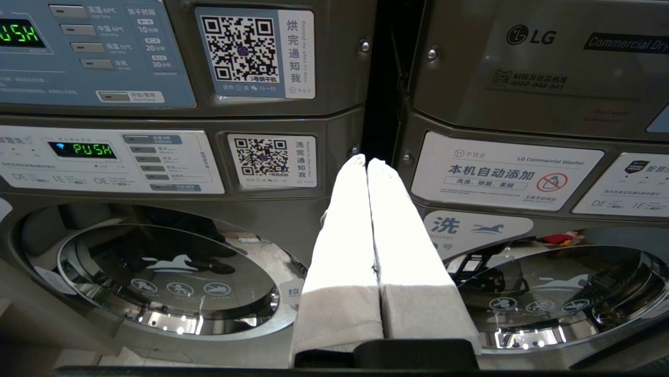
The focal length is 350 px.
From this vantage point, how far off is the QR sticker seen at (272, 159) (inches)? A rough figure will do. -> Approximately 16 inches.
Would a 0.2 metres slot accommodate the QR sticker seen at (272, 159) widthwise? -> Yes.
